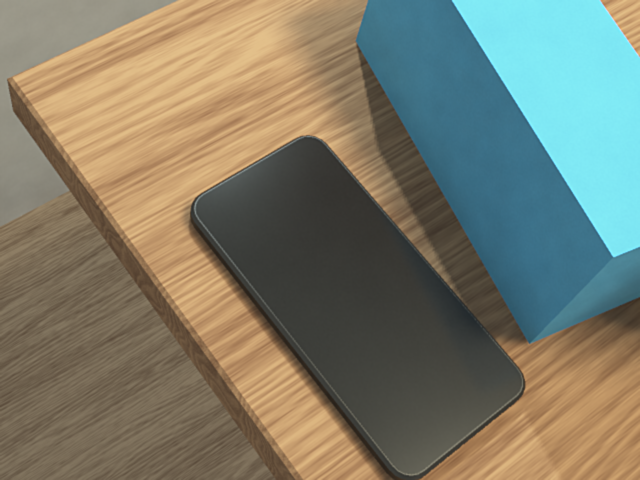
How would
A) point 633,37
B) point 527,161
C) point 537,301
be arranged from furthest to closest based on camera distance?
point 633,37 > point 537,301 > point 527,161

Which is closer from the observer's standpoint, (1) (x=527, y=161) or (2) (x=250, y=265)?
(1) (x=527, y=161)

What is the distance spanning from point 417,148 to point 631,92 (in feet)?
0.356

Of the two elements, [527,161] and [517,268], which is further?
[517,268]

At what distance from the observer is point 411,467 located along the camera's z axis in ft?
1.266

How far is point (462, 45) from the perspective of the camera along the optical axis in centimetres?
39.8

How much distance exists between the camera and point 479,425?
0.398m

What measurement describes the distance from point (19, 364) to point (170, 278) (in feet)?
2.704

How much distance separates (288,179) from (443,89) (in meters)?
0.077

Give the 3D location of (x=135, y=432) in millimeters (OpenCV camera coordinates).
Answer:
(-215, 224, 1160)

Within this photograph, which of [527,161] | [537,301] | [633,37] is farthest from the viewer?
[633,37]

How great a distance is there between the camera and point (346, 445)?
0.394 metres

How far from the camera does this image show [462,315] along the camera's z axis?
41.9 centimetres

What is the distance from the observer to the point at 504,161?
39.8cm

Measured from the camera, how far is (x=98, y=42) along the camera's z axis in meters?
0.462

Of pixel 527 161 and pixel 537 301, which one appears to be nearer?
pixel 527 161

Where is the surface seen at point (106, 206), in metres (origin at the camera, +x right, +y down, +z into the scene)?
(-0.091, -0.014, 0.424)

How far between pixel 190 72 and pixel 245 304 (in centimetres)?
11.9

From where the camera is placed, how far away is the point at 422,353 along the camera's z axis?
1.340ft

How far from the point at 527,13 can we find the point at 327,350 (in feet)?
0.515

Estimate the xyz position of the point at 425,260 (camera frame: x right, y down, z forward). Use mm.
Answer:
(45, 9, 429)

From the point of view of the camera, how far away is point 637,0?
53.0cm

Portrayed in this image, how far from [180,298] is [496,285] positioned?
138 millimetres
